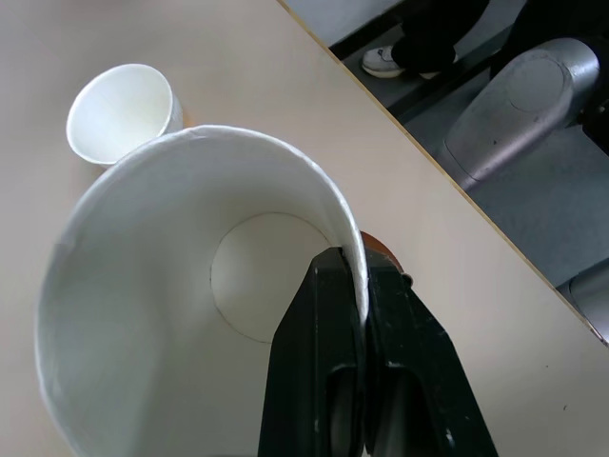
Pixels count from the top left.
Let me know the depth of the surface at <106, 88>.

Approx. 24.2 centimetres.

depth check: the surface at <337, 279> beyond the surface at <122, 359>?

No.

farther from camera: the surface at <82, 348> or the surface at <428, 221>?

The surface at <428, 221>.

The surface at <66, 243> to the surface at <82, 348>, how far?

Approx. 2.4 centimetres.

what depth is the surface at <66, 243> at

Approx. 7.4 centimetres.

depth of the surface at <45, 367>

Approx. 7.2 centimetres.

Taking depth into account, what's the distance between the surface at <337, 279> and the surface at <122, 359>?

Approx. 6.0 centimetres.

